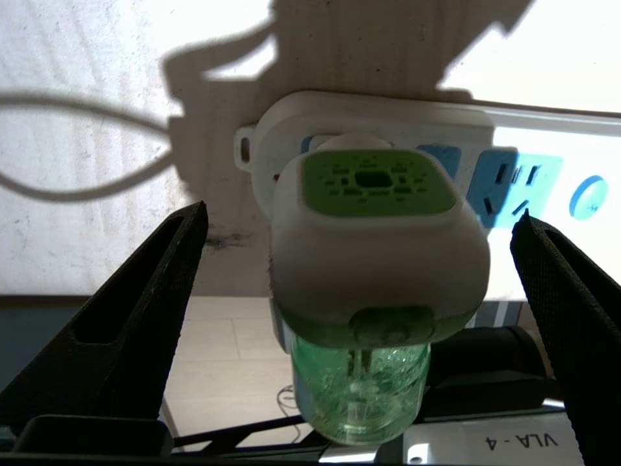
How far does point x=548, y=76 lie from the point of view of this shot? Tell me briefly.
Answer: The depth at point x=548, y=76 is 0.167 metres.
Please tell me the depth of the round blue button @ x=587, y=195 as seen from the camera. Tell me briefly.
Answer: The round blue button @ x=587, y=195 sits 0.164 metres from the camera.
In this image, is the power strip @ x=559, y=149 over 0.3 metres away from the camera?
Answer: no
